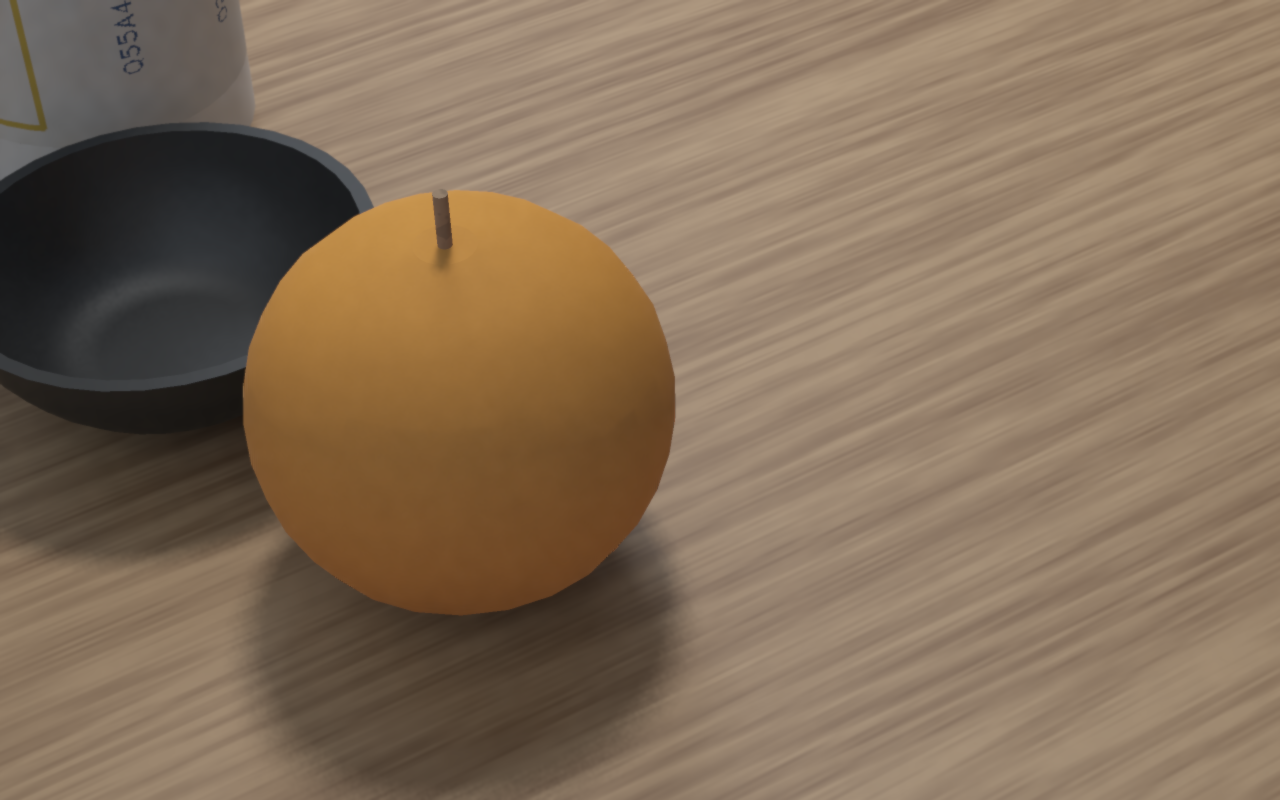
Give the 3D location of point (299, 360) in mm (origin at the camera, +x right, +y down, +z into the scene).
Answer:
(-54, -6, 354)

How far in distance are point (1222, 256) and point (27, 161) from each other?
25.5 centimetres

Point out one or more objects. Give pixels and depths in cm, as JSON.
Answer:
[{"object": "bowl", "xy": [155, 267], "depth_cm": 45.6}]

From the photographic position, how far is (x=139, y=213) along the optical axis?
0.456m

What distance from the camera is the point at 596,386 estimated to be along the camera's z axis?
35.3 cm

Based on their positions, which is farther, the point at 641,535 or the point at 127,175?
the point at 127,175

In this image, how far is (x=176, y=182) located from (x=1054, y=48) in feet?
0.680

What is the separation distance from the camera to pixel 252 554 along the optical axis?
1.318 feet

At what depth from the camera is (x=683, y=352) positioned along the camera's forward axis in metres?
0.442

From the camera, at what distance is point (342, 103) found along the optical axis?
511 millimetres

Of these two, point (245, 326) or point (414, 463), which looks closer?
point (414, 463)

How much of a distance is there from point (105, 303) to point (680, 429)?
4.80 inches

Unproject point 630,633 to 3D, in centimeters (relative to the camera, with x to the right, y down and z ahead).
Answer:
(-0.2, 4.1, 38.5)

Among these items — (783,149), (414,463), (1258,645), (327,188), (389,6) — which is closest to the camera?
(414,463)

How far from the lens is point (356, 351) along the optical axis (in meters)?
0.348

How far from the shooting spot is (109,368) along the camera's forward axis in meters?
0.435

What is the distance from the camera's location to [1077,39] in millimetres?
524

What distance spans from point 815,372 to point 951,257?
0.155ft
